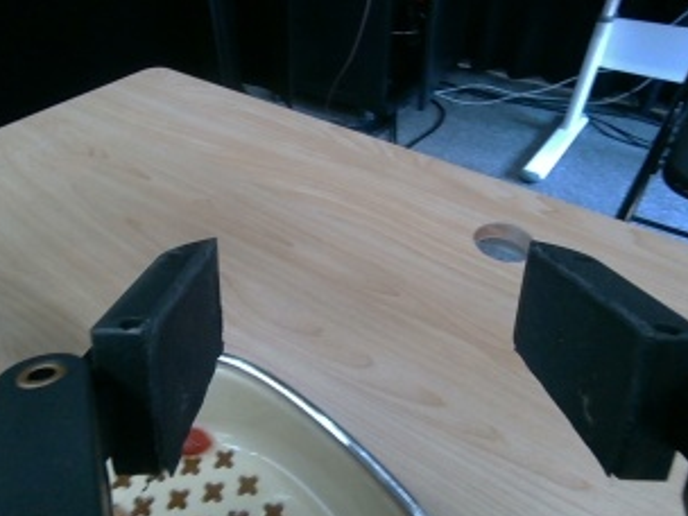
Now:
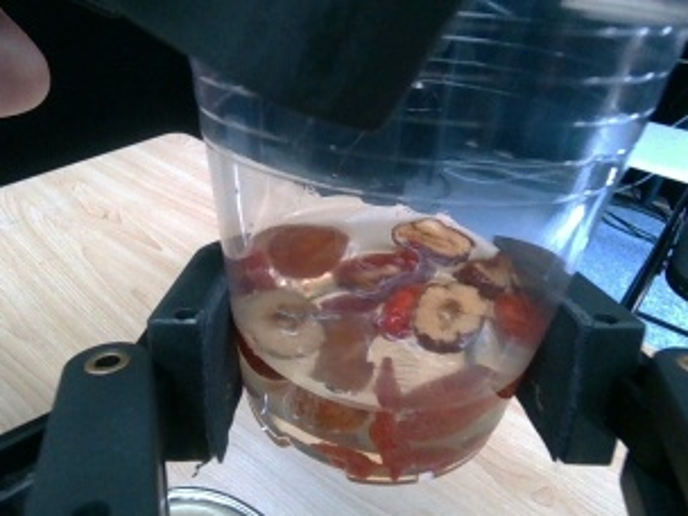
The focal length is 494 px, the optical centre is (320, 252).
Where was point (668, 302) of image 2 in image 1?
[667, 206]
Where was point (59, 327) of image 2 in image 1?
[58, 258]
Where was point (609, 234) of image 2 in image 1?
[608, 145]
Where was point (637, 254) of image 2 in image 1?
[636, 162]
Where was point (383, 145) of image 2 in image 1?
moved
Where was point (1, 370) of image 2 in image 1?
[6, 301]
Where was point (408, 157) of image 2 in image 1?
moved
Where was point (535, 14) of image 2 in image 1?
out of view
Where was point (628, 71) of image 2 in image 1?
out of view
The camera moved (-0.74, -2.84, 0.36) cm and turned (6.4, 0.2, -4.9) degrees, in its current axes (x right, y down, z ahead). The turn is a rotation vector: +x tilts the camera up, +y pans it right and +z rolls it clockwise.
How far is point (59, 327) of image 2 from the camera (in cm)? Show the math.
Same point in image 1: (58, 258)
Lens distortion: small
Without the rotation = (58, 258) rotated by (-6.4, -0.2, 4.9) degrees = (53, 291)
Disparity in y = 291 - 327 = -36 px
Pixels from centre = 291 - 252 = 39 px
Depth = (focal length × move down - pixels from centre × move ahead) / disparity = (494 × (-2.84) - 39 × 0.36) / (-36) = (-1402.96 - 14.04) / (-36) = -1417 / (-36) = 39.4 cm
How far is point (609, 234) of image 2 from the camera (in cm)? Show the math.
Same point in image 1: (608, 145)
Lens distortion: small
Without the rotation = (608, 145) rotated by (-6.4, -0.2, 4.9) degrees = (607, 226)
Disparity in y = 226 - 234 = -8 px, too small to triangulate
Estimated depth ≈ 171.2 cm
